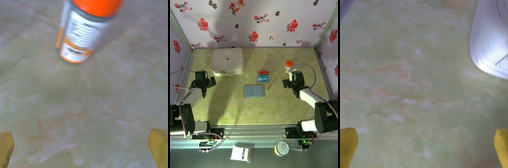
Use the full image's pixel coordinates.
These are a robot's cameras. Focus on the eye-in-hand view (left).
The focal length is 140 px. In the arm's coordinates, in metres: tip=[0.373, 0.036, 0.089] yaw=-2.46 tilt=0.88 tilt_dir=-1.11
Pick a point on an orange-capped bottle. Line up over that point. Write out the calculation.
Orange-capped bottle: pixel (84, 31)
Spot straight below the gripper: (64, 141)
Offset right in the image ~ 0.008 m
Offset up in the image ~ 0.102 m
Image right, in the arm's axes = (cos(yaw), sin(yaw)) = (cos(-2.46), sin(-2.46)) = (-0.777, -0.630)
Image up, in the arm's axes = (-sin(yaw), cos(yaw)) = (0.630, -0.777)
Move = offset right * image right + offset up * image up = 0.008 * (-0.777, -0.630) + 0.102 * (0.630, -0.777) = (0.058, -0.084) m
New position = tip + move = (0.373, 0.036) + (0.058, -0.084) = (0.431, -0.048) m
Length of the move = sqrt(0.058**2 + (-0.084)**2) = 0.102 m
Lined up before moving (within 0.02 m)? 0.102 >= 0.02, so no
